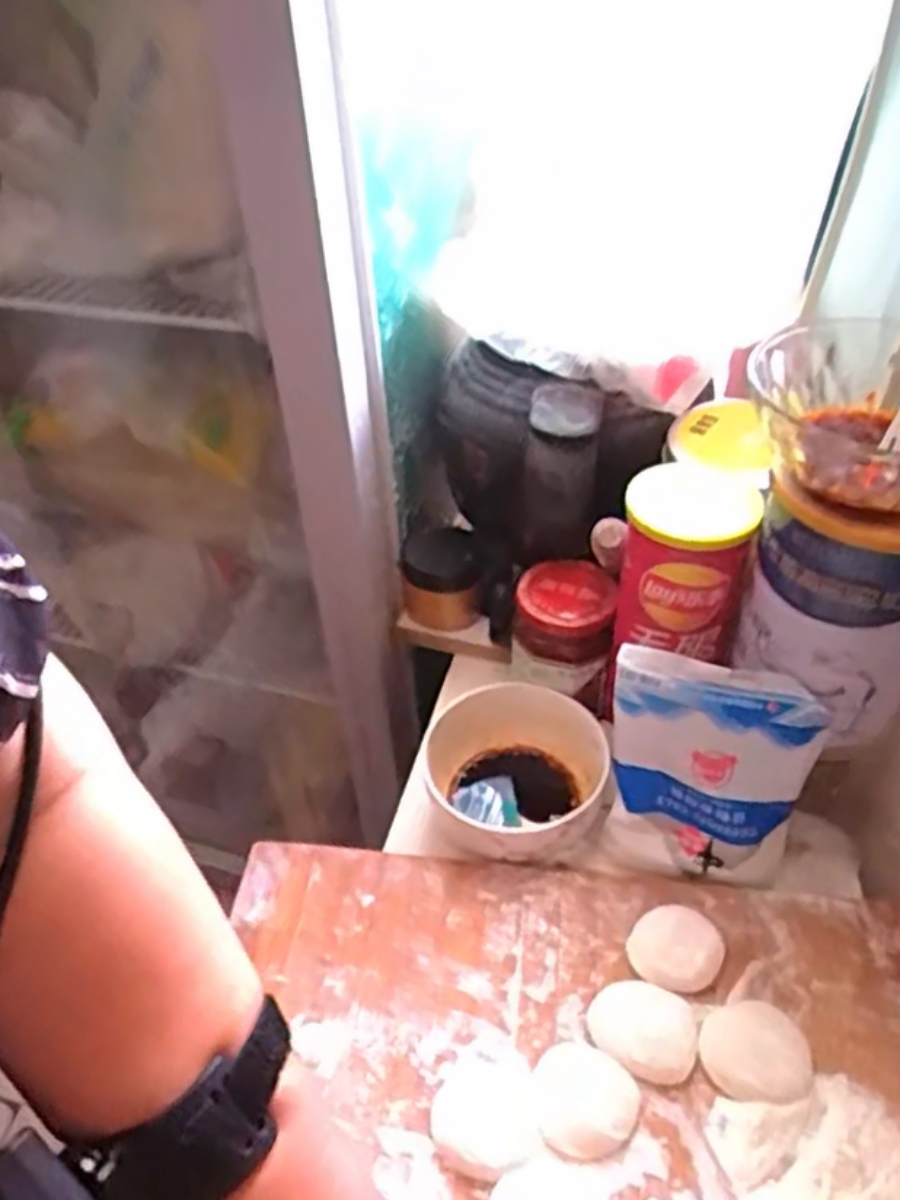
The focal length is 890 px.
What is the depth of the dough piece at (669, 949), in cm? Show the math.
Edge pixels: (624, 949), (725, 949)
Physical span ≈ 5.3 cm
Span in pixels = 725 - 624 = 101 px
Depth = focal length × physical span / span in pixels = 890 × 5.3 / 101 = 46.7 cm
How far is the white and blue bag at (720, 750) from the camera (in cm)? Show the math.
Edge pixels: (612, 699), (824, 744)
Physical span ≈ 11.9 cm
Span in pixels = √((824 - 612)² + (744 - 699)²) = 217 px
Depth = focal length × physical span / span in pixels = 890 × 11.9 / 217 = 48.8 cm
